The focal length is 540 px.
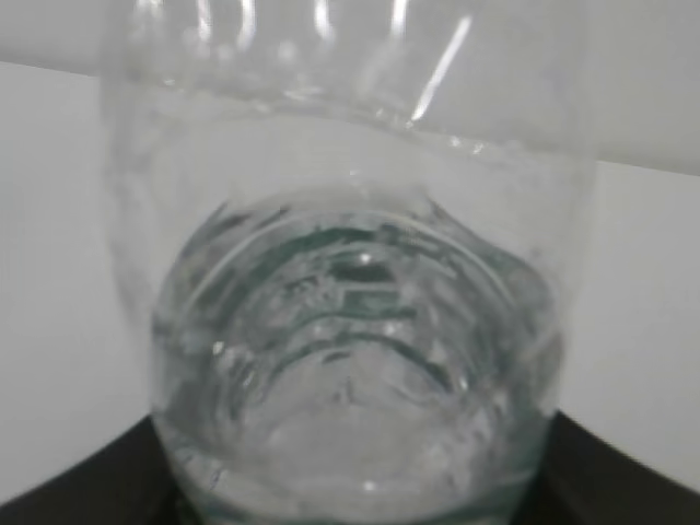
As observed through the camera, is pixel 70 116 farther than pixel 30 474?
Yes

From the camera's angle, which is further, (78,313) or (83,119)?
(83,119)

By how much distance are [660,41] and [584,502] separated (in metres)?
0.378

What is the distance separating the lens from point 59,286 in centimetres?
26.6

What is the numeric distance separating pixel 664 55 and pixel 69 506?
1.353 feet

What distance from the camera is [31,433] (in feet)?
0.659

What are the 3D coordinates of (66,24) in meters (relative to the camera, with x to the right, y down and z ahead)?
(-0.245, -0.187, 0.464)

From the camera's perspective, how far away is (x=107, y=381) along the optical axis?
222mm

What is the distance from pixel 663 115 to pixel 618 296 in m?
0.179

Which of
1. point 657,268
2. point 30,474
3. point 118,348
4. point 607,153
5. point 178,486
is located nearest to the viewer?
point 178,486

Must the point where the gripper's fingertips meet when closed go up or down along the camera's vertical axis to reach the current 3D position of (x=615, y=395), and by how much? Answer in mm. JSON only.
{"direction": "down", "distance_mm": 39}

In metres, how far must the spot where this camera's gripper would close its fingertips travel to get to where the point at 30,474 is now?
0.141

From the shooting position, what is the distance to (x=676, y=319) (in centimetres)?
26.8

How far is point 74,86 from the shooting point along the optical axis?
46.4cm

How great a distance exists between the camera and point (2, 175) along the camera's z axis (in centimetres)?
34.5

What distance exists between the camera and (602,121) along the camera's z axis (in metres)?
0.400

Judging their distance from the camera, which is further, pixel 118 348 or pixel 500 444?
pixel 118 348

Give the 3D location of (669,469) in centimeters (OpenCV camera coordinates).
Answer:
(11.8, 8.5, 20.2)

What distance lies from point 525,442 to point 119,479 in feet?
0.182

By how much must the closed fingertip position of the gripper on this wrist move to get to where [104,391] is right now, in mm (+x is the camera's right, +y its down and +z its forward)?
(-99, 34, 97)

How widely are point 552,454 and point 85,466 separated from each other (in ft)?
0.205

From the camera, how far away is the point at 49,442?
0.651 ft

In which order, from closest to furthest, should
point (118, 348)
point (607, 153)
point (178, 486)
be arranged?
1. point (178, 486)
2. point (118, 348)
3. point (607, 153)

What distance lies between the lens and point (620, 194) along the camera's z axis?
365mm

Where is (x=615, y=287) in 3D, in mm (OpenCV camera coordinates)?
(139, 23, 287)

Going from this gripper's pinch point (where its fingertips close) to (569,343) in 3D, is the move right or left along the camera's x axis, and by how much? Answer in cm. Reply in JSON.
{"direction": "right", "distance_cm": 10.2}

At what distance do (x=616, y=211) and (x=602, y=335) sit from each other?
0.121 meters
